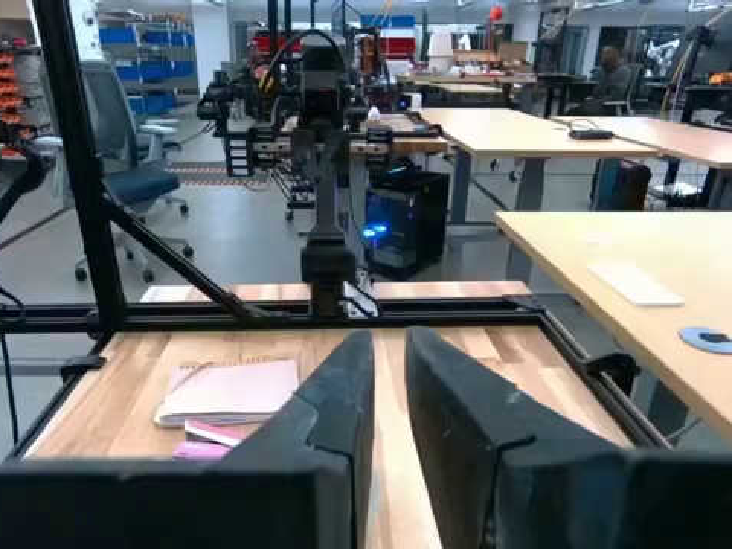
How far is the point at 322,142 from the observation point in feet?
2.08

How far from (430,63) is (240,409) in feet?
12.78

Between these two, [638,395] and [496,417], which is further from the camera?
[638,395]

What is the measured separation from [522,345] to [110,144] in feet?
8.00

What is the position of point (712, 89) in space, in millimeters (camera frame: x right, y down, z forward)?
(2011, -1075, 3011)

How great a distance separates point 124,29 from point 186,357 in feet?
14.16

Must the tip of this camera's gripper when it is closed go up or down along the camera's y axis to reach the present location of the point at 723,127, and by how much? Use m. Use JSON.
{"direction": "up", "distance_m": 0.796}

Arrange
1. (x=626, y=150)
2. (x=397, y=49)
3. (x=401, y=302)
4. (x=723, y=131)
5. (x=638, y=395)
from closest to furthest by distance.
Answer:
(x=638, y=395) → (x=401, y=302) → (x=626, y=150) → (x=723, y=131) → (x=397, y=49)

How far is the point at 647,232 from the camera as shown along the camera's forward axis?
1.12 meters

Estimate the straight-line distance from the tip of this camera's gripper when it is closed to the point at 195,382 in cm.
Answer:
63.3

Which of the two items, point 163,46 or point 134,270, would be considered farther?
point 163,46

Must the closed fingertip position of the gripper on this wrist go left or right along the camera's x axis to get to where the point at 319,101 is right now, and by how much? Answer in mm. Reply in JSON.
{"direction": "left", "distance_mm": 64}

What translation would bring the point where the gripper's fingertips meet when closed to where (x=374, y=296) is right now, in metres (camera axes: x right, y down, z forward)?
(0.009, 0.019, 0.762)

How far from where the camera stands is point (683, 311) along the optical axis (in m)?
0.78

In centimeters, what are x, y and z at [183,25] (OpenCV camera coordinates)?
(-153.3, -209.6, 412.4)

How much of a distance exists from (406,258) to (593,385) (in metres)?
1.85

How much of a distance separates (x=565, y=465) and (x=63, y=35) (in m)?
0.78

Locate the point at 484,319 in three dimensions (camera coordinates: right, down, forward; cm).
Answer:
(19.4, 7.5, 83.7)

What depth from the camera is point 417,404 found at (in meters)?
0.10

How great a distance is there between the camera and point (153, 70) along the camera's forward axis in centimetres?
417.8

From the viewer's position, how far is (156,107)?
13.731 ft

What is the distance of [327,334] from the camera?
2.688 ft

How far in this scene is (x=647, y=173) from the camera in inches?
116.55

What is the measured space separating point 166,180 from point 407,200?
4.336ft

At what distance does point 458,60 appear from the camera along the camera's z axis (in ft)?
13.15

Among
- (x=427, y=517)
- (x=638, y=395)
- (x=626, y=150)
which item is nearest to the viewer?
(x=427, y=517)

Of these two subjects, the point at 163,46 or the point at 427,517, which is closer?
the point at 427,517
